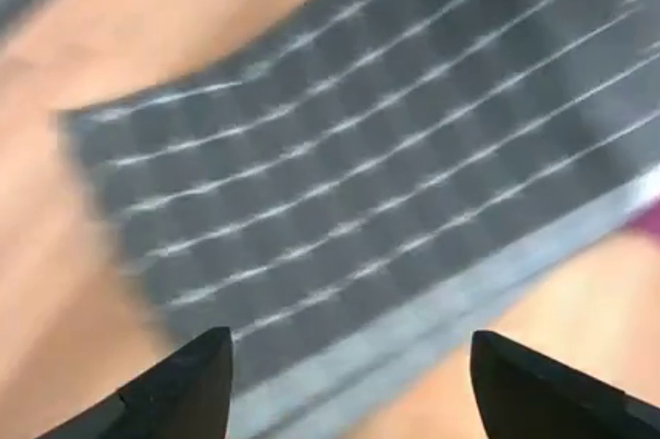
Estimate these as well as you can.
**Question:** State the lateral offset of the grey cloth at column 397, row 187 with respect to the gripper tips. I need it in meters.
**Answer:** Looks like 0.048 m to the right.

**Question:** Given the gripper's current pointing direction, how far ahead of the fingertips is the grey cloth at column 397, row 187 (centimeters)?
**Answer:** 22.9 cm more.

